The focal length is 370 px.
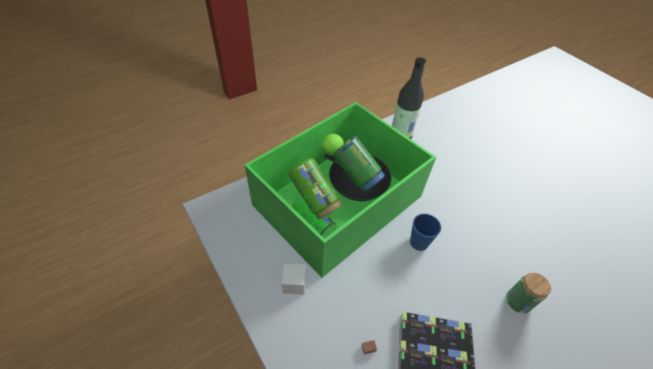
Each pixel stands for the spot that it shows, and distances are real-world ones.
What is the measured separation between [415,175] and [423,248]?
7.73 inches

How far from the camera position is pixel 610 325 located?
2.896 feet

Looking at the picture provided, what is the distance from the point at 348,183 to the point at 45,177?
1654 mm

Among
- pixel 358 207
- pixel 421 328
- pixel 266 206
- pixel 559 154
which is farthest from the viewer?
pixel 559 154

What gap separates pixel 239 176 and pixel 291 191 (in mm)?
899

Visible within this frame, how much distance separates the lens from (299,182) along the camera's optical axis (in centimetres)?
91.0

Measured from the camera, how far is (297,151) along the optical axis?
3.430 ft

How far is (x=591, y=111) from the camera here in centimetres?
141.6

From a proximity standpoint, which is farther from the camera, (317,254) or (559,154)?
(559,154)

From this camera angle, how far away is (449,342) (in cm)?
81.8

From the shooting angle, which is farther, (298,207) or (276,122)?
(276,122)

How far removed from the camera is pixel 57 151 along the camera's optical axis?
198.1 cm

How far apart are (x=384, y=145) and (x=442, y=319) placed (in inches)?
19.90

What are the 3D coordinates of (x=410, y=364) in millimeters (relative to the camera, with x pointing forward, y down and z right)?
(785, 382, 177)

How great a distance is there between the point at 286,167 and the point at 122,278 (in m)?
0.980

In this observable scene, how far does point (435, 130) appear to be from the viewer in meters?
1.306

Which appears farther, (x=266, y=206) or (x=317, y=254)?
(x=266, y=206)

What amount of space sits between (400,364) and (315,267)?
28.9 cm

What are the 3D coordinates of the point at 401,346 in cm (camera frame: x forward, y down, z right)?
(80.8, 35.3, 16.3)

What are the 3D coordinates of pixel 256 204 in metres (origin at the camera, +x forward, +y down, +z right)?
(1.023, 0.054, -0.192)

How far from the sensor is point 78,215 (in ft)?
5.674

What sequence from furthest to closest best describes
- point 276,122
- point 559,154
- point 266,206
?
point 276,122
point 559,154
point 266,206

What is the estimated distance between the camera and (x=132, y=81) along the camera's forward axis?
2.400m
